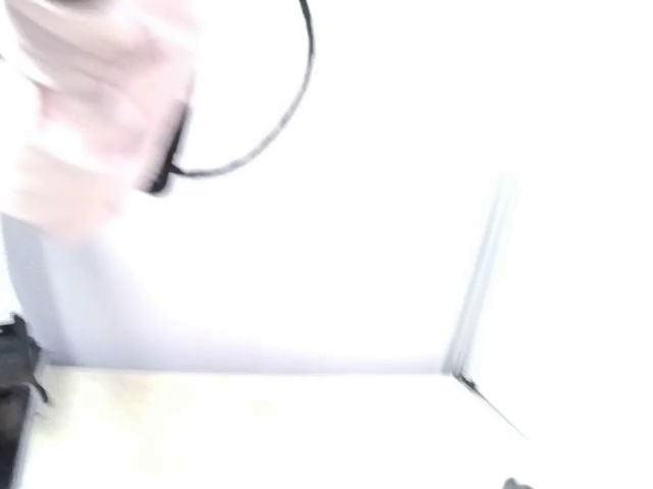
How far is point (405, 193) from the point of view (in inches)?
33.30

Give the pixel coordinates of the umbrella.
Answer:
(83, 113)

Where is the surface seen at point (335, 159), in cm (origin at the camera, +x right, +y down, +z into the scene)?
(2.1, -13.0, 78.3)

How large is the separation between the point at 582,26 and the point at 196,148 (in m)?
0.624

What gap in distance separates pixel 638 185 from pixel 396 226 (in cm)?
38.1

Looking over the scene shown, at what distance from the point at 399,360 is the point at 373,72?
0.518 metres

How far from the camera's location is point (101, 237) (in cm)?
69.8

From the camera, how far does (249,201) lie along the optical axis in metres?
0.757

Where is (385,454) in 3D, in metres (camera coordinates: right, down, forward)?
(0.086, 0.284, 0.673)

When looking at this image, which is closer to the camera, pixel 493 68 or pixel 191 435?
pixel 191 435

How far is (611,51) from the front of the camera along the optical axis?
0.692m

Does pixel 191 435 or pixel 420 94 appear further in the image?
pixel 420 94

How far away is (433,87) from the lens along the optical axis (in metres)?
0.800

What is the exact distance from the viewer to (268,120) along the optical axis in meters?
0.721

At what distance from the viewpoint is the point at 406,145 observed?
2.681 feet

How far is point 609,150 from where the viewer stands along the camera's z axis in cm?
70.2

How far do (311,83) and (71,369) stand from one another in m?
0.540
